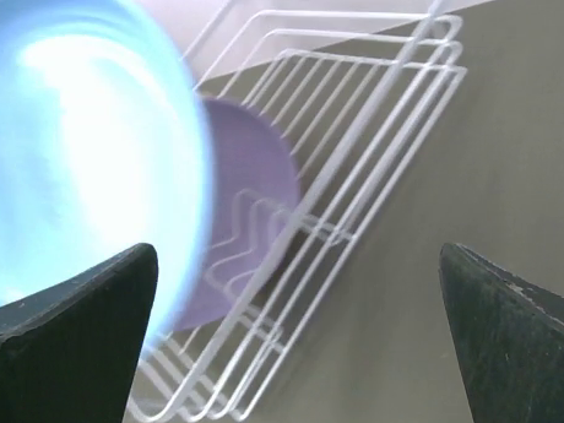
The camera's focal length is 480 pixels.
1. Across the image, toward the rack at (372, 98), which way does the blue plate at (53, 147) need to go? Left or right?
right
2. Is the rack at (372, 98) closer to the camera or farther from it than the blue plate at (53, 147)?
farther
